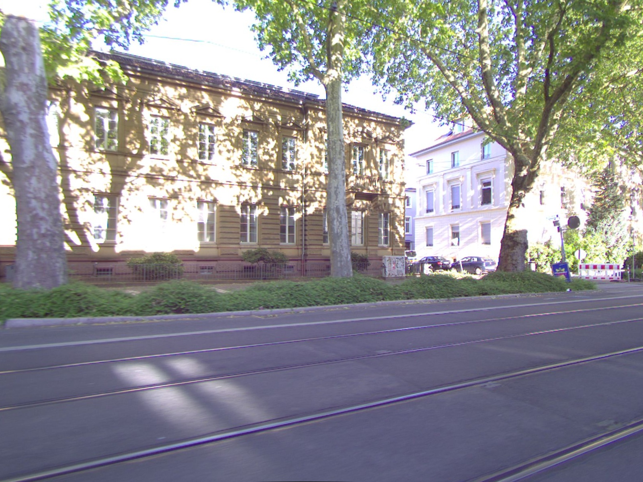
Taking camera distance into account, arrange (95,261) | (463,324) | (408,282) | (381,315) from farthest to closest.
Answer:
1. (95,261)
2. (408,282)
3. (381,315)
4. (463,324)

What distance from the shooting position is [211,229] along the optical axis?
83.4 feet

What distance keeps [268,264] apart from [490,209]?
22.7 m

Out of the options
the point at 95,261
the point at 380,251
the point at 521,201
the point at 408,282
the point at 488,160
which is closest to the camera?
the point at 408,282

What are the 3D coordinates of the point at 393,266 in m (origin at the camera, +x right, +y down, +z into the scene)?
(4.12, 1.43, 23.05)

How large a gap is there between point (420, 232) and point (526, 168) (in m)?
27.2

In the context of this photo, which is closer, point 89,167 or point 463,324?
point 463,324

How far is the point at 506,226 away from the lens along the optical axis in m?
18.2

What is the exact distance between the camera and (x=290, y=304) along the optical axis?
440 inches

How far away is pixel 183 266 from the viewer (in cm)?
2068

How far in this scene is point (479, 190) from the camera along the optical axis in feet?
123

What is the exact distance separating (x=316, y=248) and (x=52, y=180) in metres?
16.6

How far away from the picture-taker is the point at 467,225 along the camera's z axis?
3838 centimetres

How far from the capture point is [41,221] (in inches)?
345

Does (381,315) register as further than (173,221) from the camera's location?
No

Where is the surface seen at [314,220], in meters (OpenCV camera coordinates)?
(-0.46, -1.22, 24.36)

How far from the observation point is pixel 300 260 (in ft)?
79.0

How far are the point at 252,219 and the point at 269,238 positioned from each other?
159cm

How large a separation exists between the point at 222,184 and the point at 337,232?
10.8m

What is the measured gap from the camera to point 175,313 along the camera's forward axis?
369 inches

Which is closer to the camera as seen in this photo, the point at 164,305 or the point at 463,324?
the point at 463,324

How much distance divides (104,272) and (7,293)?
38.4 feet

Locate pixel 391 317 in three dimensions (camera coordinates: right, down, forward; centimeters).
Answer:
(165, 174, 940)
